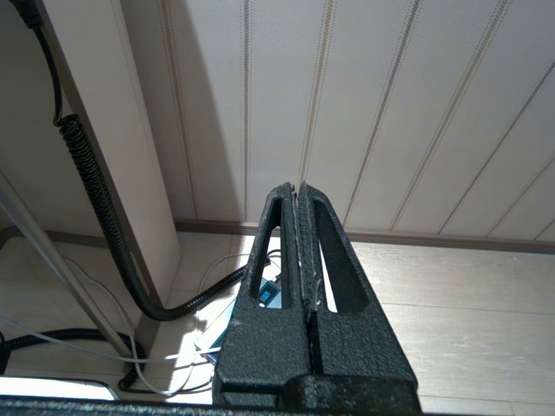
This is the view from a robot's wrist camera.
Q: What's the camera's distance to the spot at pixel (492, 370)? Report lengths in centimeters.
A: Looks like 81.2 centimeters.
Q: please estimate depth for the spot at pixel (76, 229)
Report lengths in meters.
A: It's roughly 0.927 meters from the lens.
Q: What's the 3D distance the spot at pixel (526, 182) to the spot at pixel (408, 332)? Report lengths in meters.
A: Just about 0.421 meters.
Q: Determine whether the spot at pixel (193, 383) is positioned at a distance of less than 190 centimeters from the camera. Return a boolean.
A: True
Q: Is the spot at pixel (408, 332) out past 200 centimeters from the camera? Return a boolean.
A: False
